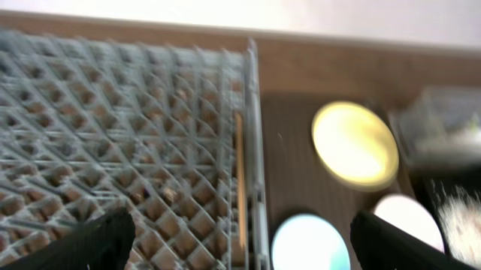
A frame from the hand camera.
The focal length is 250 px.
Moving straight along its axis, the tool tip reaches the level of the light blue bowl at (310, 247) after 209 millimeters.
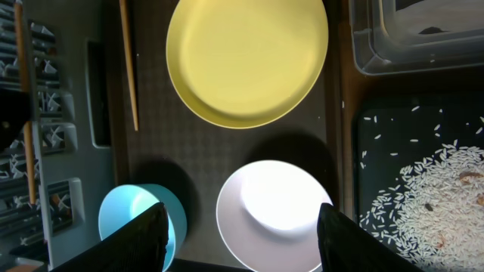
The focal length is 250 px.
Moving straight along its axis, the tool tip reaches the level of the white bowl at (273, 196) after 157 millimeters.
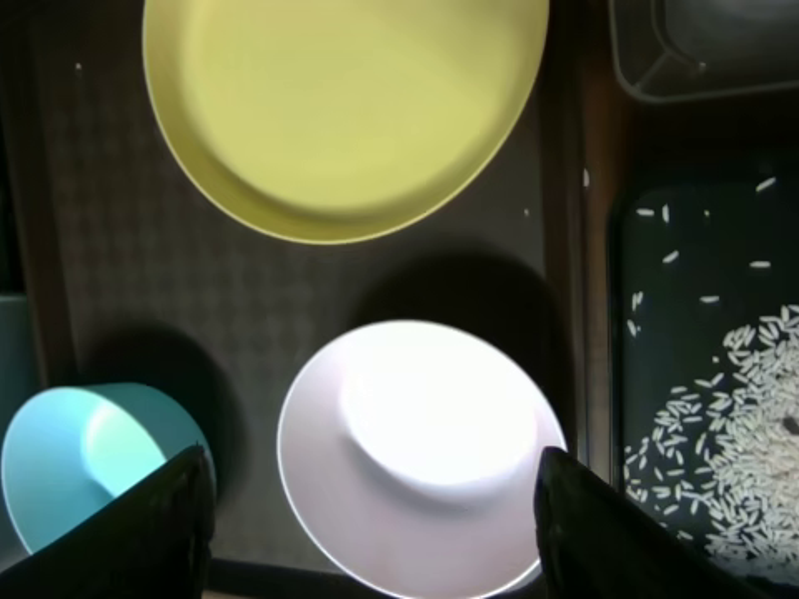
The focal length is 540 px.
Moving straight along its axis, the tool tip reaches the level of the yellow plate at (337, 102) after 194 millimeters.
